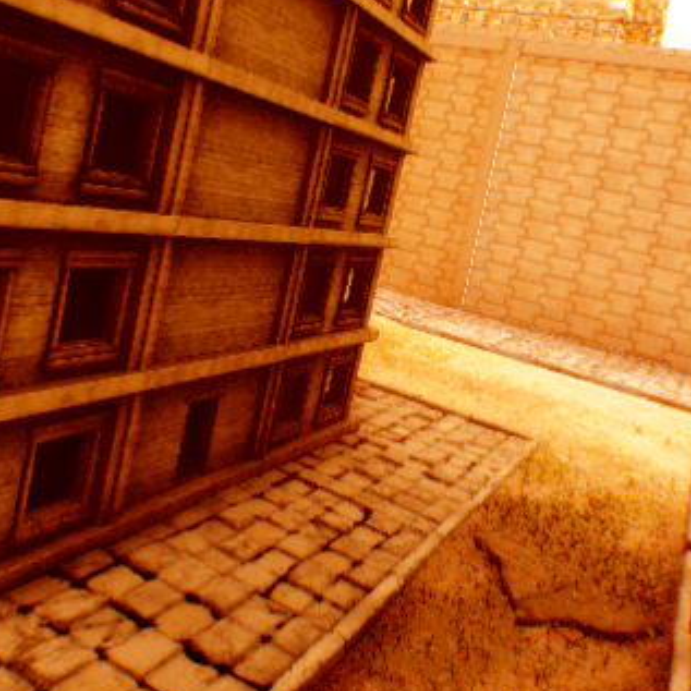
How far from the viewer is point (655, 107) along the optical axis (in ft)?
130

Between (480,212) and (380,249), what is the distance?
25079 mm

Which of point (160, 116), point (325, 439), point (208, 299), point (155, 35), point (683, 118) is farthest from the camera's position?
point (683, 118)

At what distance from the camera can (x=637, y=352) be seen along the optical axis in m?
41.9

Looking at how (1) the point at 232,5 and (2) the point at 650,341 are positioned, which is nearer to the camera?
(1) the point at 232,5

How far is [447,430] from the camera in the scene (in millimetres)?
25639

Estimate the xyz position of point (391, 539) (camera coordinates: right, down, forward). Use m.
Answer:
(1.12, 4.32, 17.04)

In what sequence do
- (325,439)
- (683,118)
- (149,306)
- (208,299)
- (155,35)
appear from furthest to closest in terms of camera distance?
(683,118), (325,439), (208,299), (149,306), (155,35)

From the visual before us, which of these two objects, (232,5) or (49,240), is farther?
(232,5)

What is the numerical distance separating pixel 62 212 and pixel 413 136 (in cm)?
3938

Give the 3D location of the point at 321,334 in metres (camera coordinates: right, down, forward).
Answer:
(-0.65, -0.46, 20.59)

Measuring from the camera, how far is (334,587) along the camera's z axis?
14831 mm

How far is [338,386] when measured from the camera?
22887mm

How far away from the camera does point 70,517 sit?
14121 millimetres

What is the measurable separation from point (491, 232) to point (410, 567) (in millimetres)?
33309

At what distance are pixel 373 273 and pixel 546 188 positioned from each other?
25418 millimetres

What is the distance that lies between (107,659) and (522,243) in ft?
124

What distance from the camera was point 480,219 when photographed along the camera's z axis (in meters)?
45.4

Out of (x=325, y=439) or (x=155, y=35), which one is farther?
(x=325, y=439)

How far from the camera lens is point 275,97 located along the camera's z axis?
14822 mm

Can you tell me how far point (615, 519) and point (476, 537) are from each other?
5400 mm

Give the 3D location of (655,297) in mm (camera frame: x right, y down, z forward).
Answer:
(18766, -3048, 41045)

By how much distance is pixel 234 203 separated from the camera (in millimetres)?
15432
